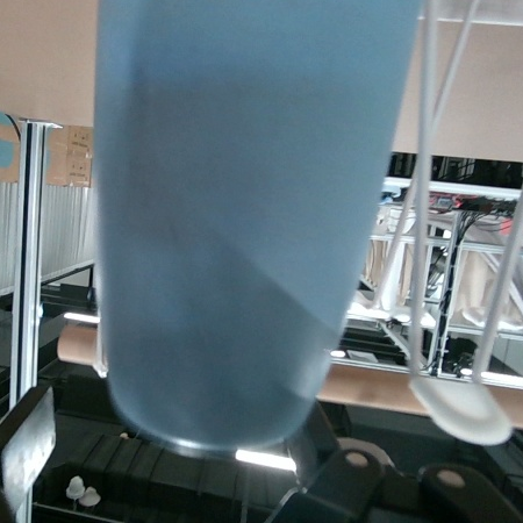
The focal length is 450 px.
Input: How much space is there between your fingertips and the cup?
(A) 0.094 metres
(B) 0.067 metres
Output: A
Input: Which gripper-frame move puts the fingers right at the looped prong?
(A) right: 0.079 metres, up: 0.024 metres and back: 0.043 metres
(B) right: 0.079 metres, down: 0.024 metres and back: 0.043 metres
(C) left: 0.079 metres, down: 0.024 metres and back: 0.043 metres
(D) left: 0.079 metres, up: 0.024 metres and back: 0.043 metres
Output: A
